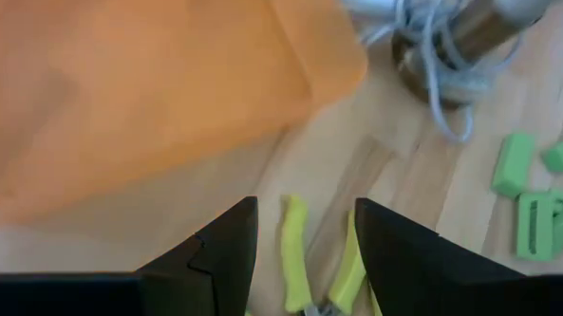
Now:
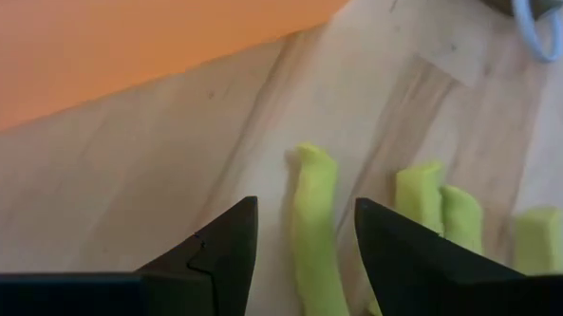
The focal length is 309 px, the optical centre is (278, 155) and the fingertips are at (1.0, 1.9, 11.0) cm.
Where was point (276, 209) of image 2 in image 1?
[271, 238]
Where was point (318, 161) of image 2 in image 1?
[297, 205]
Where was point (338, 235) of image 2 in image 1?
[307, 255]
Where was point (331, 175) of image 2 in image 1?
[305, 216]
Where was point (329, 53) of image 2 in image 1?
[310, 137]
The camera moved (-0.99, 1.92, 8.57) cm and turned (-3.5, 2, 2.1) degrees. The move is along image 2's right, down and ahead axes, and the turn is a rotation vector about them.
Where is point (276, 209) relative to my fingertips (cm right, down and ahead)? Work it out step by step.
Match in image 1: (271, 238)
Lens distortion: small
With the camera's turn undone = (271, 238) rotated by (3.5, -2, -2.1) degrees = (263, 219)
Shift in x = 263 - 276 = -13 px
Pixels from centre = 263 - 278 = -15 px
Depth = (focal length * move right - pixels from centre * move ahead) / shift = (309 * (-0.99) - (-15) * 8.57) / (-13) = (-305.91 - (-128.55)) / (-13) = -177.36 / (-13) = 13.6 cm
Right of the camera = (x - centre x) * depth / focal length = (276 - 278) * 13.6 / 309 = -0.1 cm
Down from the camera = (y - centre y) * depth / focal length = (209 - 155) * 13.6 / 309 = 2.4 cm
Offset = (right, down, depth) - fingertips = (-0.1, 2.4, 13.6) - (1.0, 1.9, 11.0) = (-1.1, 0.5, 2.6) cm
Between the fingers? no
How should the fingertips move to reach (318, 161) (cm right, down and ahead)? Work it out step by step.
Match in image 1: (297, 205)
Lens distortion: small
With the camera's turn undone = (297, 205) rotated by (3.5, -2, -2.1) degrees = (288, 185)
Shift in x = 288 - 318 = -30 px
Pixels from centre = 288 - 278 = 10 px
Depth = (focal length * move right - pixels from centre * move ahead) / shift = (309 * (-0.99) - 10 * 8.57) / (-30) = (-305.91 - 85.7) / (-30) = -391.61 / (-30) = 13.1 cm
Right of the camera = (x - centre x) * depth / focal length = (318 - 278) * 13.1 / 309 = 1.7 cm
Down from the camera = (y - centre y) * depth / focal length = (161 - 155) * 13.1 / 309 = 0.3 cm
Offset = (right, down, depth) - fingertips = (1.7, 0.3, 13.1) - (1.0, 1.9, 11.0) = (0.7, -1.6, 2.1) cm
Between the fingers? no
